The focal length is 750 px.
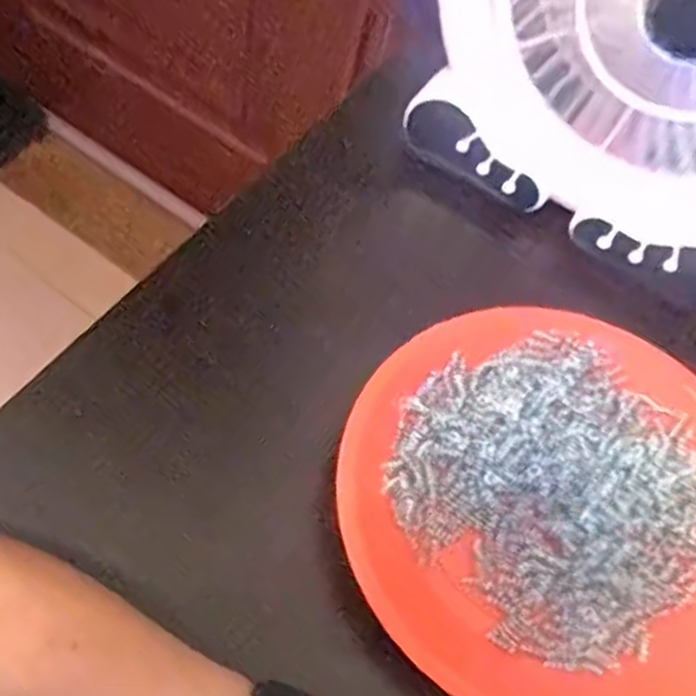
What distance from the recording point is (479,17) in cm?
40.3

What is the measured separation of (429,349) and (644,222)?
0.449 ft

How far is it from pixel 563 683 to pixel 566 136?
27.2 cm

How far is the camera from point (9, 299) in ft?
4.633

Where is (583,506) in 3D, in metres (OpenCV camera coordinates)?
(0.107, 0.075, 0.363)

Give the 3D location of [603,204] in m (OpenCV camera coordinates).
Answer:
(0.131, -0.073, 0.431)

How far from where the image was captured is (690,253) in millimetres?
417

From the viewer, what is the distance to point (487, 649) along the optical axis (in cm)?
33.0

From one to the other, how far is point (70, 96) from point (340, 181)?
1.034 m

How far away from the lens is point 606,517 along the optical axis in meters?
0.361

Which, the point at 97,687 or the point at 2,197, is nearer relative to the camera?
the point at 97,687

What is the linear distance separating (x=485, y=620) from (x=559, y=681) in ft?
0.124

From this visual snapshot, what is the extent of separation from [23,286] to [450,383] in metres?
1.262

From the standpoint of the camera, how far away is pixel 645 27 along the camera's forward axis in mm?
356

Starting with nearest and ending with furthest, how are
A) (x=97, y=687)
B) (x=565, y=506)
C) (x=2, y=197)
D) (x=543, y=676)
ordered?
(x=97, y=687), (x=543, y=676), (x=565, y=506), (x=2, y=197)

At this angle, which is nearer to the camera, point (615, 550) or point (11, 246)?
point (615, 550)

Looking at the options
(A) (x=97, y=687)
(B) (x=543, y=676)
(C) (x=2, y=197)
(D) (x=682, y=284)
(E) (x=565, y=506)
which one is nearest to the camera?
(A) (x=97, y=687)

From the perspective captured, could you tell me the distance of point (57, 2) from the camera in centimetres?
128.2

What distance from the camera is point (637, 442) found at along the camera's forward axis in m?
0.379

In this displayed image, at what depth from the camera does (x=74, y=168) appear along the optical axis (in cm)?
143.8

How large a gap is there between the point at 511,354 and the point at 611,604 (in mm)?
124

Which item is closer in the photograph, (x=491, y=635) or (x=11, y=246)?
(x=491, y=635)

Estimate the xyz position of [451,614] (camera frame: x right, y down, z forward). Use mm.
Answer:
(46, 119, 334)
